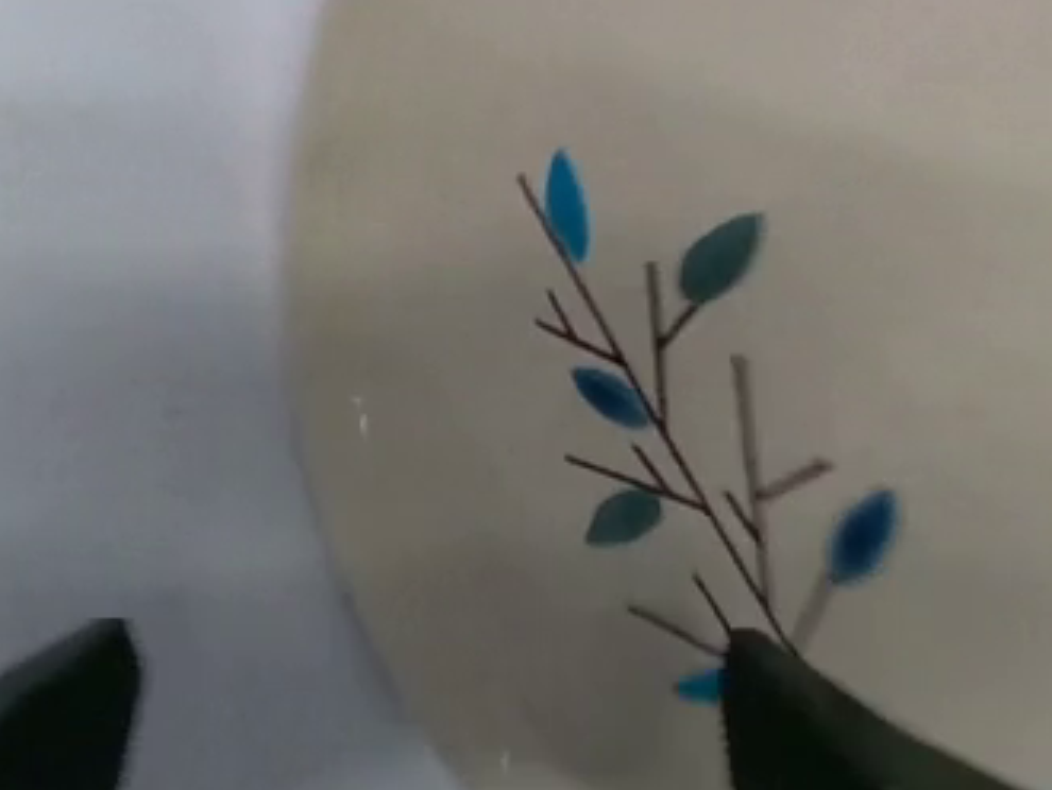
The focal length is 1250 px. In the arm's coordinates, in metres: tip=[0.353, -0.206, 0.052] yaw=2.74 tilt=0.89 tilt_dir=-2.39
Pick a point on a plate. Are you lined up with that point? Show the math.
Plate: at (897, 211)
Spot straight below the gripper: (315, 595)
Offset right in the image ≈ 0.105 m
Offset up in the image ≈ 0.062 m
Image right, in the arm's axes = (cos(yaw), sin(yaw)) = (cos(2.74), sin(2.74)) = (-0.920, 0.391)
Image up, in the arm's axes = (-sin(yaw), cos(yaw)) = (-0.391, -0.920)
Move = offset right × image right + offset up × image up = 0.105 × (-0.920, 0.391) + 0.062 × (-0.391, -0.920) = (-0.121, -0.016) m
New position = tip + move = (0.353, -0.206) + (-0.121, -0.016) = (0.232, -0.222) m
Length of the move = √((-0.121)² + (-0.016)²) = 0.122 m
Lined up (within 0.02 m)? 0.122 ≥ 0.02, so no
